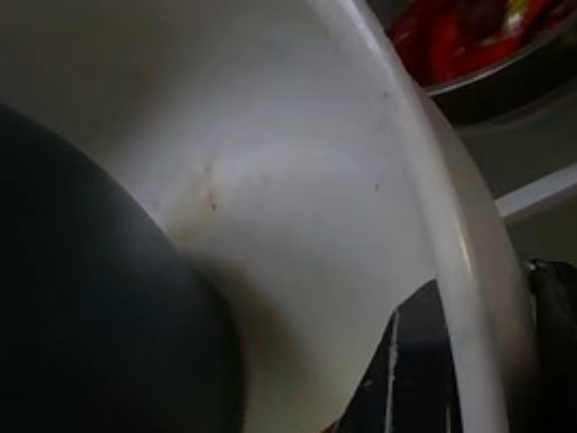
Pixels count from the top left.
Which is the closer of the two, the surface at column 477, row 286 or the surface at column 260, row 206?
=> The surface at column 477, row 286.
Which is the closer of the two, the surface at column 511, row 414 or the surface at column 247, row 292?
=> The surface at column 511, row 414.
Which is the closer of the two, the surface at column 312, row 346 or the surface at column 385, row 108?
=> The surface at column 385, row 108.
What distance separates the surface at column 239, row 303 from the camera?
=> About 15.4 cm.
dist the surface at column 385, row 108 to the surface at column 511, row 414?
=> About 2.9 cm.
